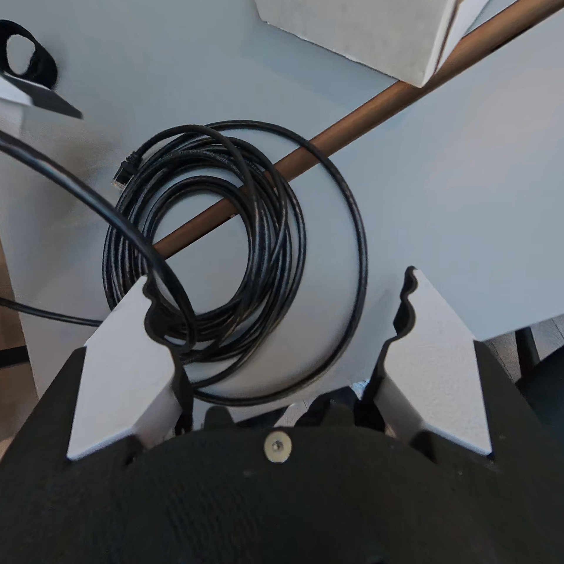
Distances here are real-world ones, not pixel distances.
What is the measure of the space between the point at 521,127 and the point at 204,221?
9.02 inches

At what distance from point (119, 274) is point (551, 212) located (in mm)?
331

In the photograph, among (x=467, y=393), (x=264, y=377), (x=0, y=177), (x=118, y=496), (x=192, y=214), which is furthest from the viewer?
(x=0, y=177)

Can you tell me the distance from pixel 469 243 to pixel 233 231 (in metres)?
0.17

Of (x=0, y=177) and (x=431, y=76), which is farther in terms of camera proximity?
(x=0, y=177)

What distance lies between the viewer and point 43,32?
298mm

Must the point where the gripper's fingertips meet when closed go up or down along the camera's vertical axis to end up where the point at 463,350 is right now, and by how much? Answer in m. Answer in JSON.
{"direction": "down", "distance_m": 0.035}

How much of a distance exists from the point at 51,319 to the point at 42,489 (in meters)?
0.32

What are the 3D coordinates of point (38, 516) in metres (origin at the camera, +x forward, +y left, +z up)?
(0.044, 0.046, -0.044)

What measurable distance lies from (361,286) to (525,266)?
0.304 ft

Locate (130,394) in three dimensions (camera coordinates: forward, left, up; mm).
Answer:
(64, 41, -31)

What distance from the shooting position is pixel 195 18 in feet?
0.73

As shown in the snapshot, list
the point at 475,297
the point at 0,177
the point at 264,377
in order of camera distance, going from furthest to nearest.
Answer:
the point at 0,177 → the point at 264,377 → the point at 475,297

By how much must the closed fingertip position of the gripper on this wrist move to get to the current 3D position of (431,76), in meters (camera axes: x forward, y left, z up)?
(0.004, -0.101, 0.123)

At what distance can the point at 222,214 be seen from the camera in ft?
0.69

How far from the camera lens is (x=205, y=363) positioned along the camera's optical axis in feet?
0.68

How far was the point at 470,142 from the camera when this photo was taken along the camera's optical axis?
0.494 feet

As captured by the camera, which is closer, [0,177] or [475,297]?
[475,297]

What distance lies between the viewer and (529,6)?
146 millimetres

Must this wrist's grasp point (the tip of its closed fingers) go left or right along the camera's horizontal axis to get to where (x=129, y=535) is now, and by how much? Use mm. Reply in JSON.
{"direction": "left", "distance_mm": 24}

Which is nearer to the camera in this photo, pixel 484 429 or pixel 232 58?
pixel 484 429

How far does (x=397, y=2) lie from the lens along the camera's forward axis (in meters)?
0.13

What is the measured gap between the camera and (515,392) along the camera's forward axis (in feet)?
0.21

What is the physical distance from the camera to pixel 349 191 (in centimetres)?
16.7

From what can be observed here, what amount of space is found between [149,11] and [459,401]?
0.40 m

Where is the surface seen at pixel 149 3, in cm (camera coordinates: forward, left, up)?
(24.3, 13.6, 28.6)

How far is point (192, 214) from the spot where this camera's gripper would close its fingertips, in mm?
116
